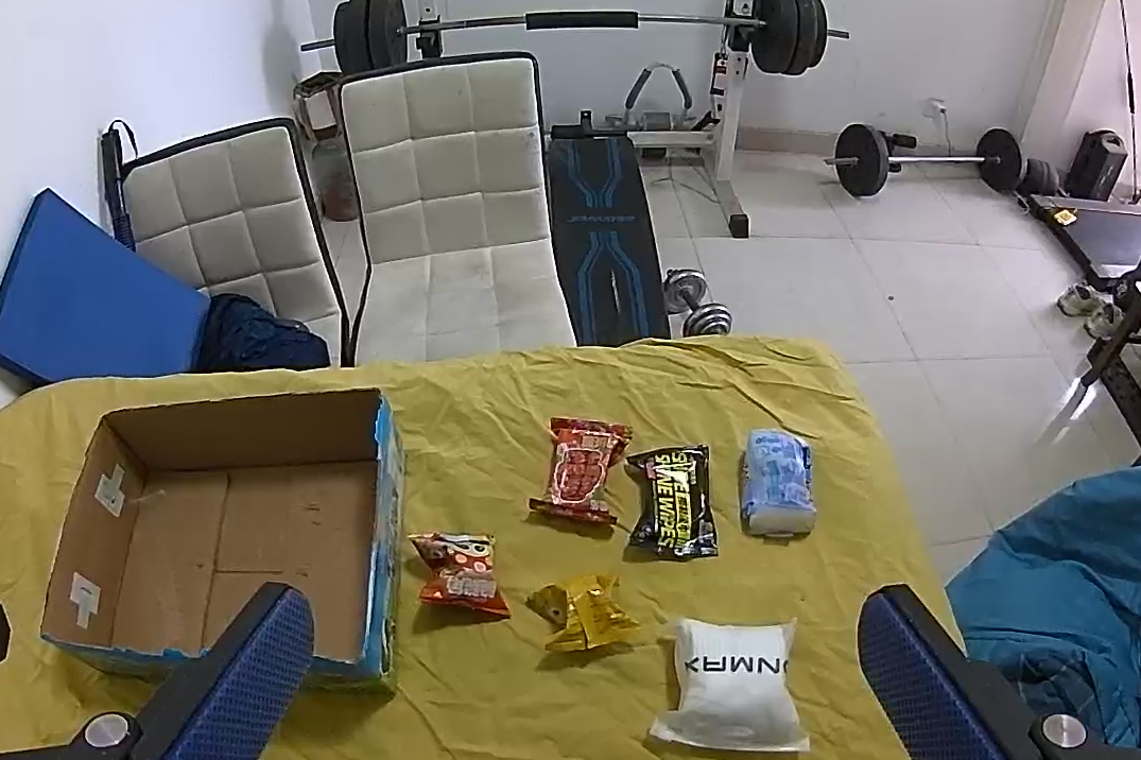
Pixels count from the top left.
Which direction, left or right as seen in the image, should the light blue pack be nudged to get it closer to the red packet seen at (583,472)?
left
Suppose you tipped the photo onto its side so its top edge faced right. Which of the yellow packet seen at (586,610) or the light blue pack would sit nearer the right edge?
the light blue pack
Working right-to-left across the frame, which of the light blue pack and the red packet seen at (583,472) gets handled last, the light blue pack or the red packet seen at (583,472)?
the red packet
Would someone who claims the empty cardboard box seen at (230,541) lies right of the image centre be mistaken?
yes
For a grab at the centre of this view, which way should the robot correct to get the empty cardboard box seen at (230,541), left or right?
left
